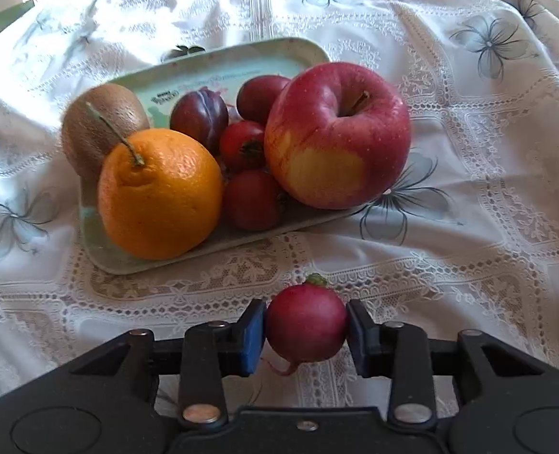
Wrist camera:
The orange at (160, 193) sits 0.16m from the camera.
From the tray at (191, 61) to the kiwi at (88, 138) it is 0.10m.
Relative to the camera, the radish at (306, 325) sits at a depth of 0.13m.
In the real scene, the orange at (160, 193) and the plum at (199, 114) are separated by 0.07m, point to point.
